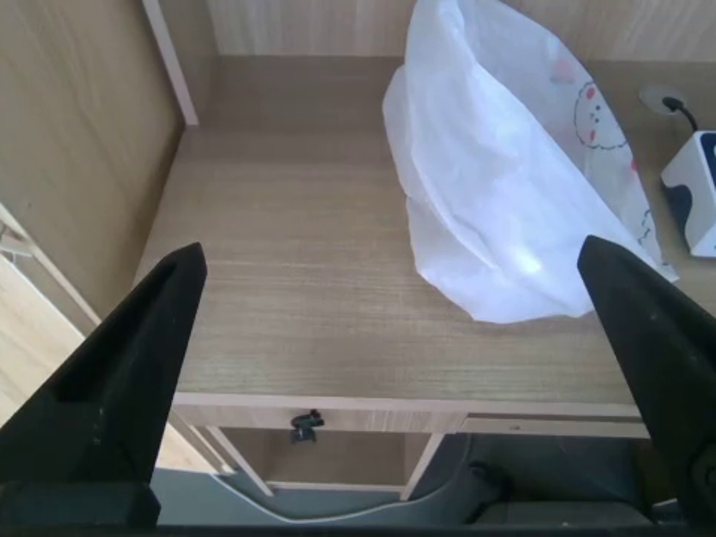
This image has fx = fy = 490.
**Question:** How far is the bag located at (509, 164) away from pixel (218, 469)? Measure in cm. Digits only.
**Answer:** 83.5

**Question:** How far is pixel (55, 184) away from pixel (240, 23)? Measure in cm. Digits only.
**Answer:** 35.9

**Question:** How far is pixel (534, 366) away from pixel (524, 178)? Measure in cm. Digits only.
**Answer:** 15.8

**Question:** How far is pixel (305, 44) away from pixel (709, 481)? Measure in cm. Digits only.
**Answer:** 67.8

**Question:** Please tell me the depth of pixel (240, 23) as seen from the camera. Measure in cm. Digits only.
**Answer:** 63.3

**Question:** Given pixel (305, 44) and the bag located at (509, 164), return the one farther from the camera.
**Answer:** pixel (305, 44)

